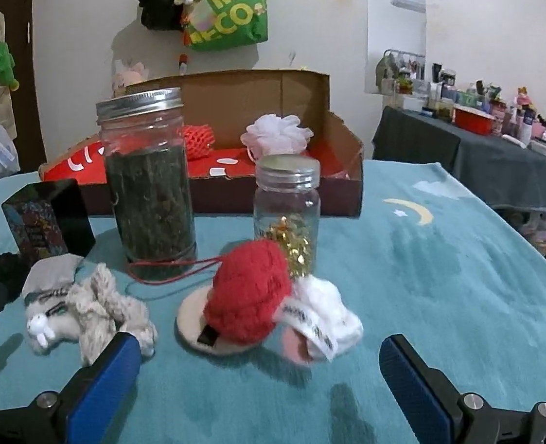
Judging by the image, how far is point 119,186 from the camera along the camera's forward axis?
167 millimetres

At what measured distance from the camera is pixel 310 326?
0.118m

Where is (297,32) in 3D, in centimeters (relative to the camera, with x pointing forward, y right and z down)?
(111.7, 11.6, -82.9)

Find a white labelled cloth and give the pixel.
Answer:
(326, 316)

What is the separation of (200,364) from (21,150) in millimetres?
1711

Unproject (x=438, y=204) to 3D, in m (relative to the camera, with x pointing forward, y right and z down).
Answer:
(0.326, 0.202, -0.025)

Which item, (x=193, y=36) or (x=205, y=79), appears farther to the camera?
(x=193, y=36)

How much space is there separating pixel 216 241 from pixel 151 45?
1.330 meters

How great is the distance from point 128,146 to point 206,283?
0.103 metres

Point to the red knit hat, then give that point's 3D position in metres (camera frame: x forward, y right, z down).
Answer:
(249, 294), at (0.128, -0.010, 0.032)

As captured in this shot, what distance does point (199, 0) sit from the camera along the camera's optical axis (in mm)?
897

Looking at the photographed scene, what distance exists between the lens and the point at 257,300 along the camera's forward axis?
0.126 meters

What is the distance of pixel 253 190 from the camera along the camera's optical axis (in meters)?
0.269

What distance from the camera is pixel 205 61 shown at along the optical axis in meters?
1.184

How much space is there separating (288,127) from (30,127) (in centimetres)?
160.8

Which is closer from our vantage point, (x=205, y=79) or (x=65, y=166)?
(x=65, y=166)

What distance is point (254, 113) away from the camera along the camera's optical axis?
481mm

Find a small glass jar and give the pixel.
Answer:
(286,214)

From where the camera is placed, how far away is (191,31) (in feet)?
3.200

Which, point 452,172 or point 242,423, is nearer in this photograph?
point 242,423

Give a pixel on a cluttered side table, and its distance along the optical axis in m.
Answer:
[499,161], 0.661 m
